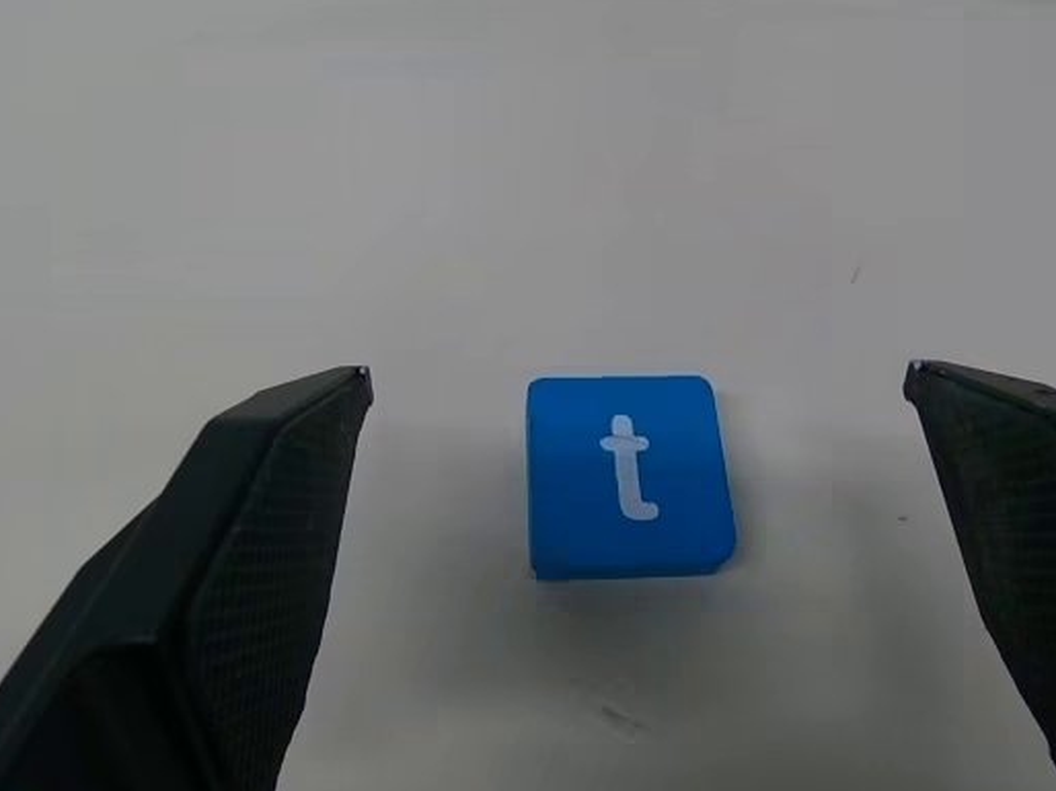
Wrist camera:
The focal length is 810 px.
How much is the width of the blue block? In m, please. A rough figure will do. About 0.03 meters.
